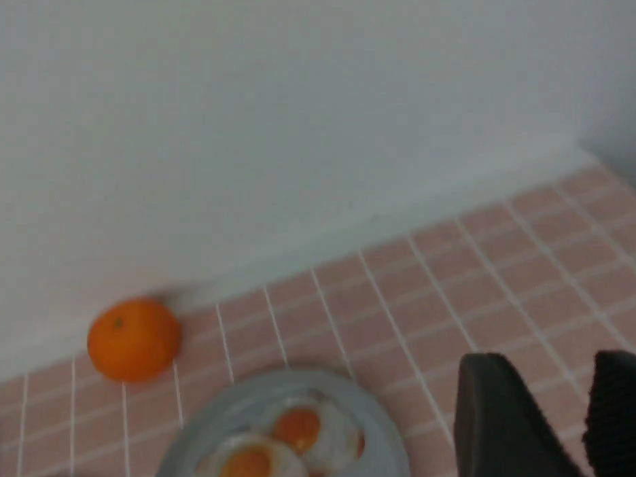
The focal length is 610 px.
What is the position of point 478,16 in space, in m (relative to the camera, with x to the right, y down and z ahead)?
(0.124, -0.171, 0.484)

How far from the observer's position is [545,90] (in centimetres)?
55.1

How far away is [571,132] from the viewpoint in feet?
1.949

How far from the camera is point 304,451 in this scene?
0.440 metres

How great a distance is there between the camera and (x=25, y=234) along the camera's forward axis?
505 millimetres

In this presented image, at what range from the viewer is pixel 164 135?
1.565ft

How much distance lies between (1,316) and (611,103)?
0.596m

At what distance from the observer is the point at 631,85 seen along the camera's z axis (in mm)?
573

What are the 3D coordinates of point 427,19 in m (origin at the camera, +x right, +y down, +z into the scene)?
(0.082, -0.165, 0.473)

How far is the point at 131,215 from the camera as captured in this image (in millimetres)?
521

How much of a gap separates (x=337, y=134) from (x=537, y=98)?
185 mm

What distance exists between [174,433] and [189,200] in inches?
7.61

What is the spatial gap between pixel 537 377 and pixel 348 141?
24.0 cm

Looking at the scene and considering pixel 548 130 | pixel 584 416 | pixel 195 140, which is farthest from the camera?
pixel 548 130

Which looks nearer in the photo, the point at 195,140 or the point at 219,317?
the point at 195,140

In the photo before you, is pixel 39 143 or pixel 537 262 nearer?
pixel 39 143

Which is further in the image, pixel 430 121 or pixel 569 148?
pixel 569 148

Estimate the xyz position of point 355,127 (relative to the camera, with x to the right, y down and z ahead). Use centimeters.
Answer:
(3.2, -9.4, 52.2)

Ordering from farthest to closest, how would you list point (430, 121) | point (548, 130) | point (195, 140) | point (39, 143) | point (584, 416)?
point (548, 130) → point (430, 121) → point (195, 140) → point (39, 143) → point (584, 416)

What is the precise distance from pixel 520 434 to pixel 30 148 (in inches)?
17.63

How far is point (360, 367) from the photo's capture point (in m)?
0.493

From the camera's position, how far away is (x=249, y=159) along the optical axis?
0.514 metres

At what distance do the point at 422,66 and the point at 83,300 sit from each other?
1.215 feet
